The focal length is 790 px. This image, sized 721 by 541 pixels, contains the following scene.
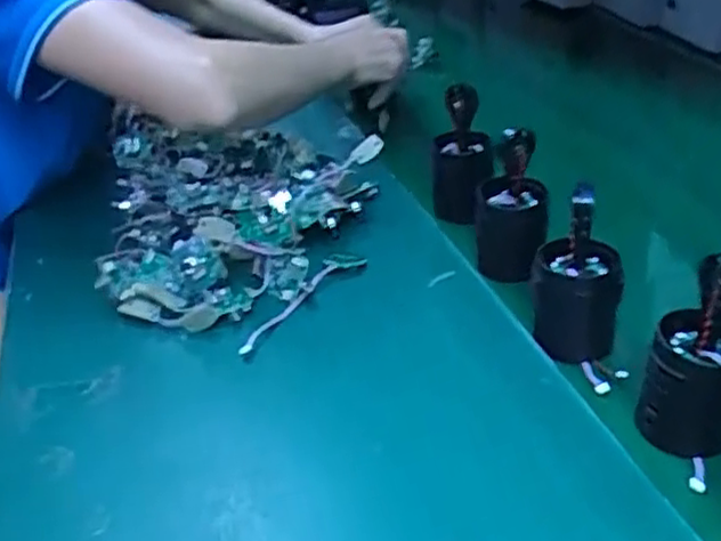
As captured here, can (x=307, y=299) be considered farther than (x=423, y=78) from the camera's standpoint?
No

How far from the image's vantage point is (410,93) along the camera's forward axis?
3.543ft

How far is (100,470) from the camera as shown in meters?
0.456

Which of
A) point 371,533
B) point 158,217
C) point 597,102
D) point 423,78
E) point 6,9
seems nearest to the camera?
point 371,533

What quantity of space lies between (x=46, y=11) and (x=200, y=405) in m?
0.315

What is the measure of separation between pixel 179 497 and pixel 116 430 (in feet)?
0.252

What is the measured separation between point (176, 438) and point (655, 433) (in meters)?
0.282

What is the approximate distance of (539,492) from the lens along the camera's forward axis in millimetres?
429

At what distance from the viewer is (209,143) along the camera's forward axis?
686mm

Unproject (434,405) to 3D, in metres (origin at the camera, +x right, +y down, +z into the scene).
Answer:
(0.047, 0.086, 0.497)

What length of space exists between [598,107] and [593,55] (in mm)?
91

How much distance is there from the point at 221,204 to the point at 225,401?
0.178 m

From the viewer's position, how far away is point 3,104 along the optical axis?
2.156ft

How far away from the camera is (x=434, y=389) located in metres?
0.512

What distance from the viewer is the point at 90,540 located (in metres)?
0.414

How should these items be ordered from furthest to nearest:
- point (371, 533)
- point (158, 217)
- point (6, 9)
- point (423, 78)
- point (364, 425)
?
point (423, 78), point (158, 217), point (6, 9), point (364, 425), point (371, 533)

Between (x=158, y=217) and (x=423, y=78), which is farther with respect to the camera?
(x=423, y=78)

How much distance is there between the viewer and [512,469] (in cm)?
44.7

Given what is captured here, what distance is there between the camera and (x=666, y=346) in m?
0.431

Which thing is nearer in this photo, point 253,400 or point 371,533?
point 371,533

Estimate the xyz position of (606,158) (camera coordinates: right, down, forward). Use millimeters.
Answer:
(385, -176, 1221)

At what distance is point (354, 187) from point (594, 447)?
32.5 centimetres

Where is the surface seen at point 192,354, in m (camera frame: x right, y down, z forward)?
(-0.115, 0.058, 0.546)
